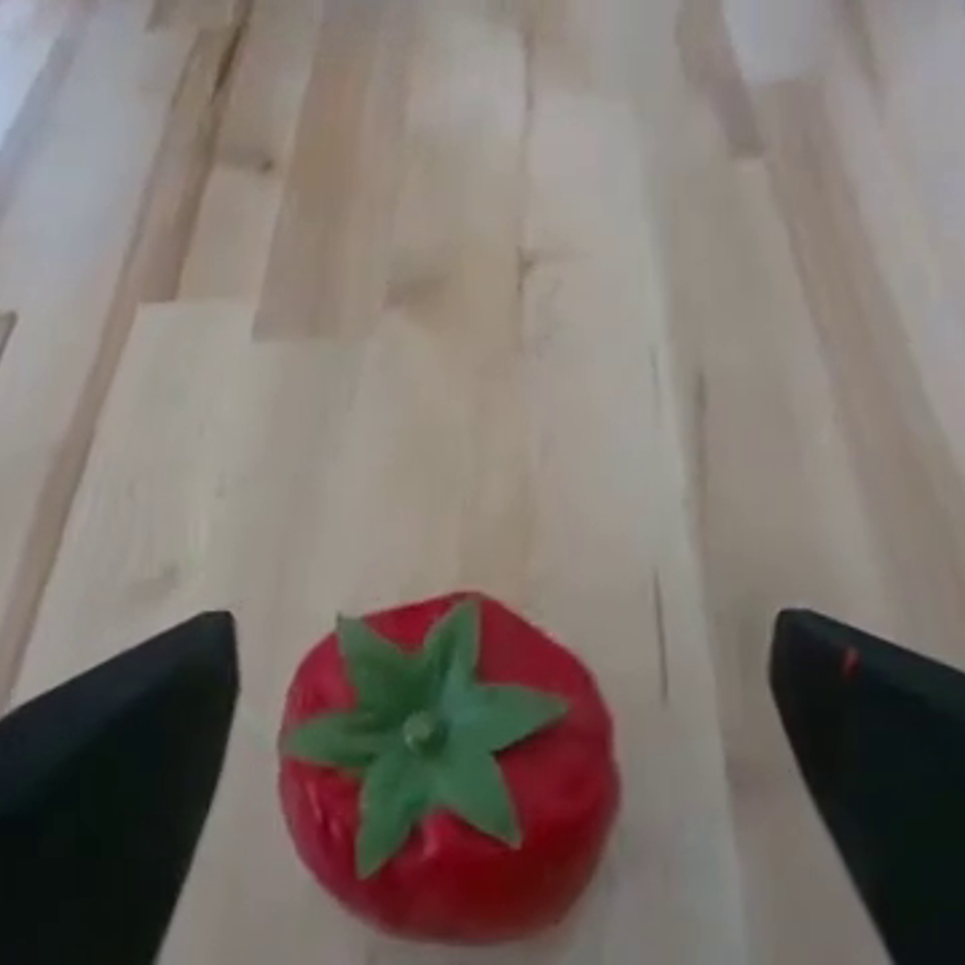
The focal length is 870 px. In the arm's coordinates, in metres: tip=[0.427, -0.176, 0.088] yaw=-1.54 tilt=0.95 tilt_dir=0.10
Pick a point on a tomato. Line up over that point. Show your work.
Tomato: pixel (446, 767)
Spot straight below the gripper: (515, 744)
Offset right in the image ~ -0.012 m
Offset up in the image ~ -0.004 m
Image right, in the arm's axes = (cos(yaw), sin(yaw)) = (cos(-1.54), sin(-1.54)) = (0.031, -1.000)
Image up, in the arm's axes = (-sin(yaw), cos(yaw)) = (1.000, 0.031)
Move = offset right * image right + offset up * image up = -0.012 * (0.031, -1.000) + (-0.004) * (1.000, 0.031) = (-0.004, 0.012) m
New position = tip + move = (0.427, -0.176) + (-0.004, 0.012) = (0.423, -0.164) m
Distance to move = sqrt((-0.004)**2 + 0.012**2) = 0.013 m
Lined up before moving (within 0.02 m)? 0.013 < 0.02, so yes
